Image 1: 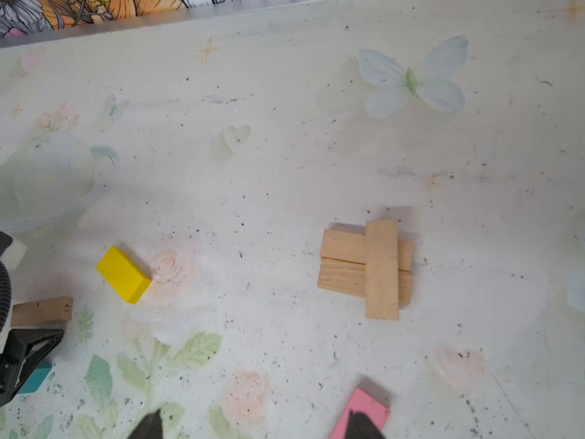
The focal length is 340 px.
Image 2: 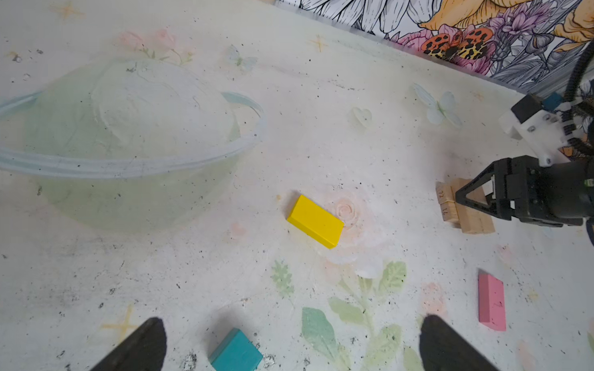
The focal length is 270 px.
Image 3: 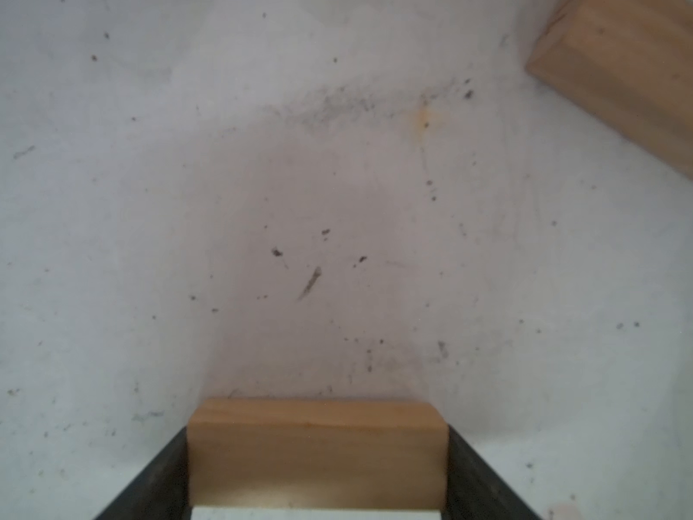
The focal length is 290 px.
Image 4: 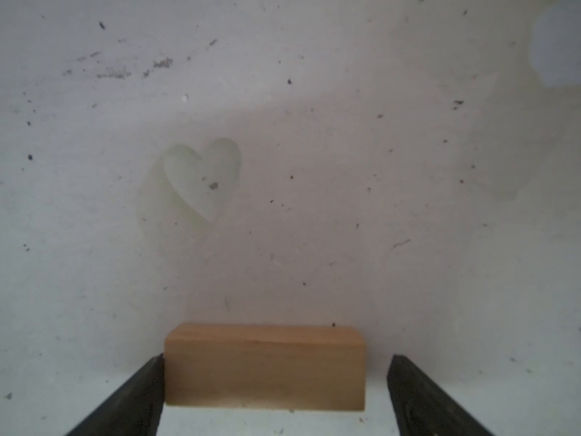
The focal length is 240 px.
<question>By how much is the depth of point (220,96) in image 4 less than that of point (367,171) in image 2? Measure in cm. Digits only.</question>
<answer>27.3</answer>
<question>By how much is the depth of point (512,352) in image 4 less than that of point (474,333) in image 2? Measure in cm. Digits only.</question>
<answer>24.5</answer>
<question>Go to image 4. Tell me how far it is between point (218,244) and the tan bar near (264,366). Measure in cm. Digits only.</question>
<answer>4.9</answer>
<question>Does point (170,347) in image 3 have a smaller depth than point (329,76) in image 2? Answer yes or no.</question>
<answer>yes</answer>
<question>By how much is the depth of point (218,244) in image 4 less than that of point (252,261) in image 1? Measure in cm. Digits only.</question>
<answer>23.0</answer>
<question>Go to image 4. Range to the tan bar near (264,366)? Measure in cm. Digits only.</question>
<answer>8.9</answer>
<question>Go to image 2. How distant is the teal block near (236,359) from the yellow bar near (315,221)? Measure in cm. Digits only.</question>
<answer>14.4</answer>
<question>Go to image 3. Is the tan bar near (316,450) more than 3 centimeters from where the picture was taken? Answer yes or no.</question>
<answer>yes</answer>
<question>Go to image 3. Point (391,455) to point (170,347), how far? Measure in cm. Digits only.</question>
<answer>7.5</answer>
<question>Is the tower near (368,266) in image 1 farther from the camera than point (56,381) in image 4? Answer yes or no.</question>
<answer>yes</answer>
